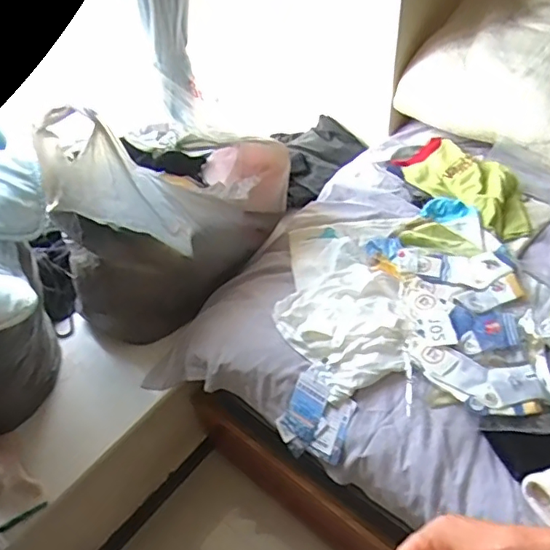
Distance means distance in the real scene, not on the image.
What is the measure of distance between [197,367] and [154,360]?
0.11m

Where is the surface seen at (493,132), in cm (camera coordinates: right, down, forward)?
(51.2, -33.5, 125.9)

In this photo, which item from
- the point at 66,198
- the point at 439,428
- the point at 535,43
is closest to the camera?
the point at 439,428

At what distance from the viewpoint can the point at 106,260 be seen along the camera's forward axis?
1077 millimetres

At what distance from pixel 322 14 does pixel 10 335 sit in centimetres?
113.1

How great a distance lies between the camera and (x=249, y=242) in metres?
1.19

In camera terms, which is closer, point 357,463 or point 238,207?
point 357,463

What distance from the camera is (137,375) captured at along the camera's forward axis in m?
1.17

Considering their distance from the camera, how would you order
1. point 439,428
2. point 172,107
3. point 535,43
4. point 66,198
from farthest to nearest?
point 172,107
point 535,43
point 66,198
point 439,428

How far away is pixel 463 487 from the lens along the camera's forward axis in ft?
2.66

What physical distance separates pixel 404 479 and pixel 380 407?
11.8 cm

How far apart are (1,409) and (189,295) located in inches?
17.03

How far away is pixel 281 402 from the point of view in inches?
39.42

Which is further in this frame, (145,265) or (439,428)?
(145,265)

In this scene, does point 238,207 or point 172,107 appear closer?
point 238,207

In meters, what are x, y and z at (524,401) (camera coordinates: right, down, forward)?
(0.398, 0.201, 0.855)

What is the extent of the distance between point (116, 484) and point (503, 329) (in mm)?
938

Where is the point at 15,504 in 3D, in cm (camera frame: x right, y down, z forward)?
(-48.3, 42.7, 100.0)

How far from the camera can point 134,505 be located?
52.60 inches

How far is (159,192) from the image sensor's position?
3.231ft

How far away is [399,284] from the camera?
1057 millimetres

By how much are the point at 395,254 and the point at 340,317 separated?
205 millimetres

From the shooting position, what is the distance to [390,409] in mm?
898
